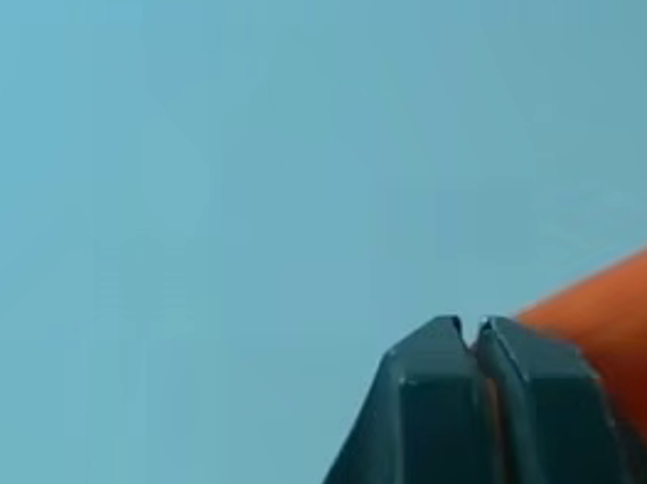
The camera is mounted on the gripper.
- point [424, 384] depth estimate: 0.078 metres
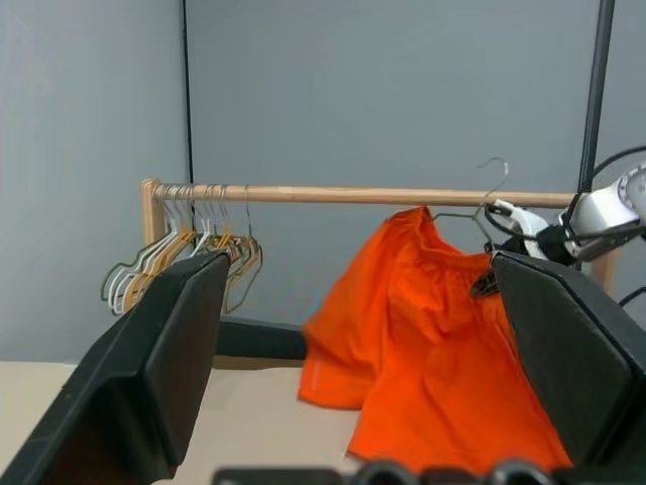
- point [135, 290] depth estimate: 0.610 metres
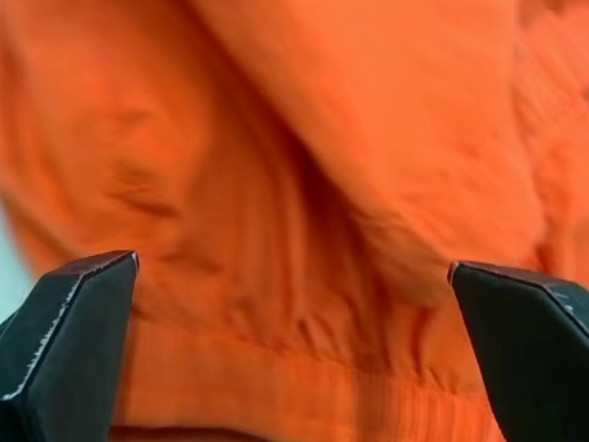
- point [156, 189] depth estimate: 0.115 metres
